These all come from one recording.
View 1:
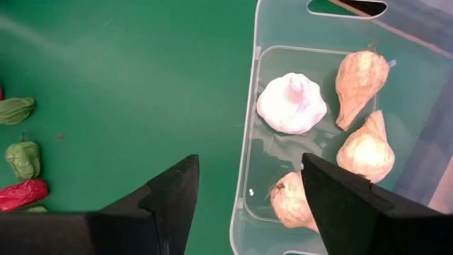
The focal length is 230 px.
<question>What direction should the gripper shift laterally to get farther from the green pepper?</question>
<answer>right</answer>
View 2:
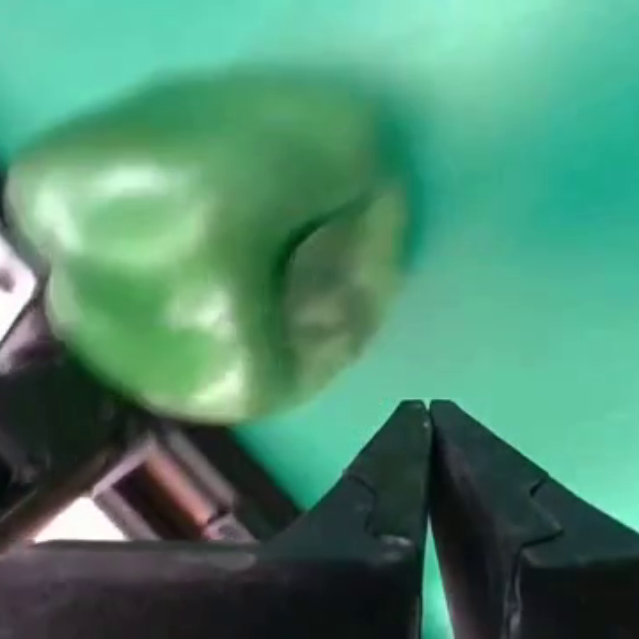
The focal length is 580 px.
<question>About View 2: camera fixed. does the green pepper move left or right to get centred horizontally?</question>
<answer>right</answer>
